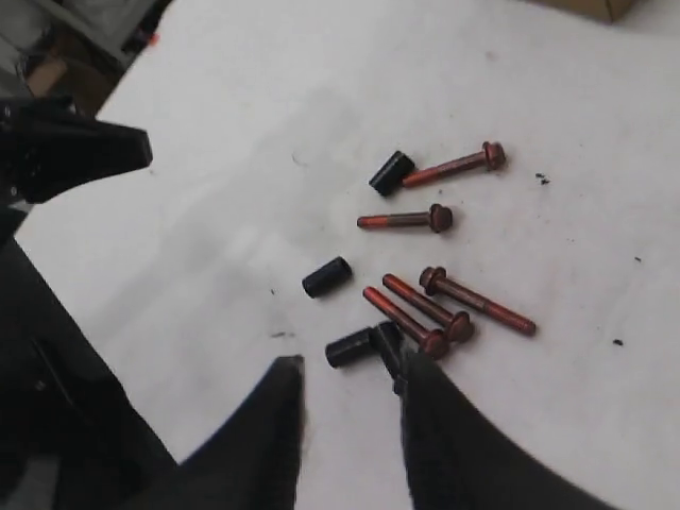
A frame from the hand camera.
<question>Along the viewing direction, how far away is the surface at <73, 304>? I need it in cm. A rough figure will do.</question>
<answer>approximately 47 centimeters</answer>
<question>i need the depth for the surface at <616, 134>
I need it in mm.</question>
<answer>approximately 291 millimeters</answer>
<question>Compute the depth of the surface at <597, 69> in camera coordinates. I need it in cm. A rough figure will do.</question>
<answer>approximately 31 centimeters</answer>
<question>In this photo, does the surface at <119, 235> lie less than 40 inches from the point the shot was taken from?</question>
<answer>yes</answer>
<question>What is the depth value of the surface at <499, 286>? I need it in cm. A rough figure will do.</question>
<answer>approximately 29 centimeters</answer>
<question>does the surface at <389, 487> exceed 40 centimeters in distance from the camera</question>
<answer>no</answer>
